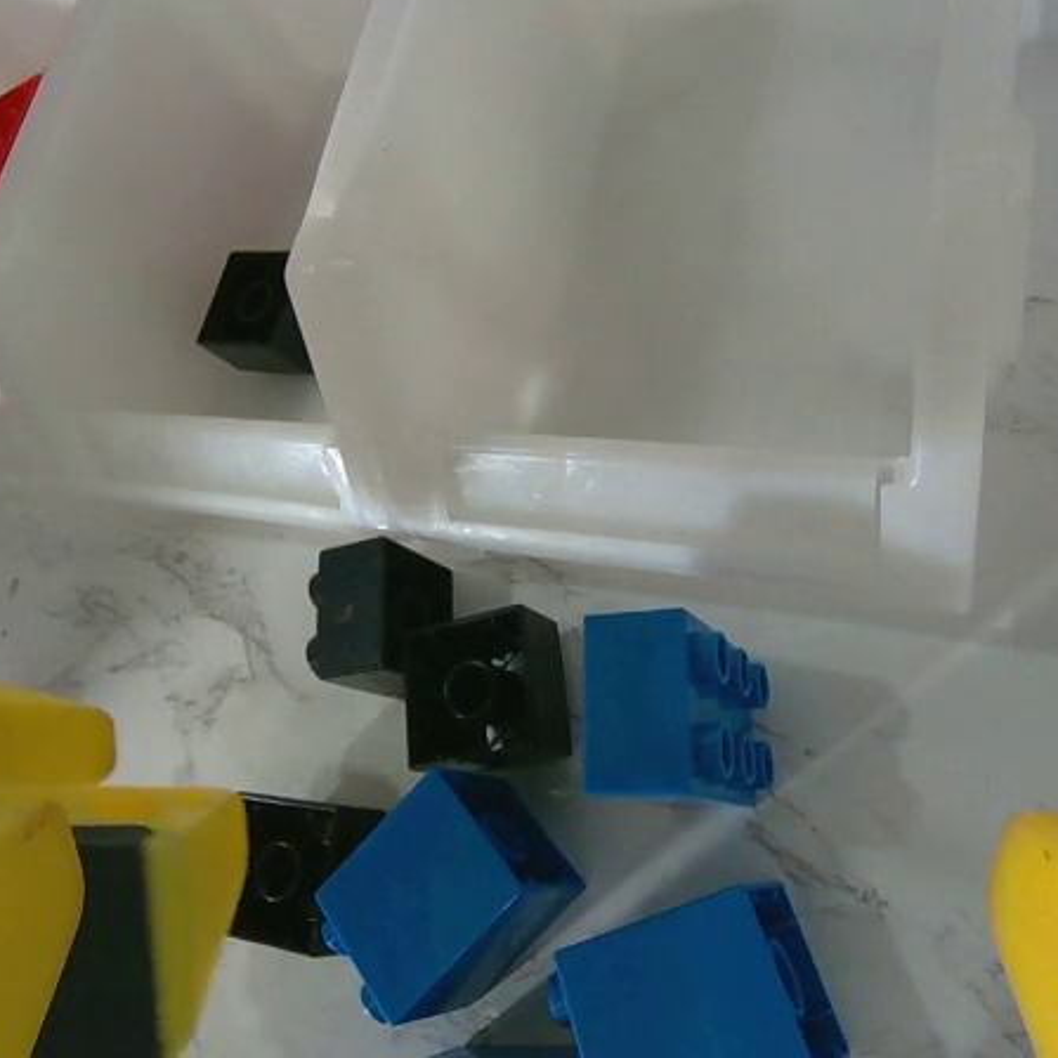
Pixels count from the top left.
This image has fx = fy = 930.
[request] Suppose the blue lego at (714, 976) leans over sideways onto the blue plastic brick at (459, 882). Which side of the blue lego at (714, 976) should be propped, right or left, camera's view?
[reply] Left
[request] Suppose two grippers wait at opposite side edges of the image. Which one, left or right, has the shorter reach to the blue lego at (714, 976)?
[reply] Right
